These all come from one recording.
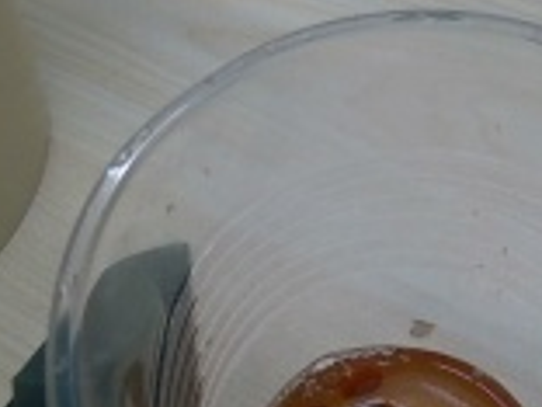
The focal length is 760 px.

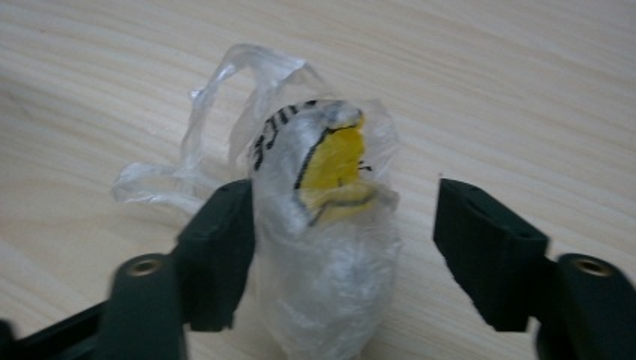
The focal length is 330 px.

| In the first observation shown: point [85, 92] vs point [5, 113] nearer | Point [5, 113]. |
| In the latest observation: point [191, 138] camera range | 176 millimeters. |
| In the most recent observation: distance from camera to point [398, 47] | 221 millimeters. |
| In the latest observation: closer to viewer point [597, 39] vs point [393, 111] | Point [393, 111]. |
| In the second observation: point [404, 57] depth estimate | 217 millimeters. |
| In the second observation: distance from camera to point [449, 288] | 148 millimeters. |
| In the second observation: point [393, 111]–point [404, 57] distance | 48 millimeters. |
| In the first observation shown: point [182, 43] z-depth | 235 millimeters. |
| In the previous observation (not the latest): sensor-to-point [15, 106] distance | 190 millimeters. |
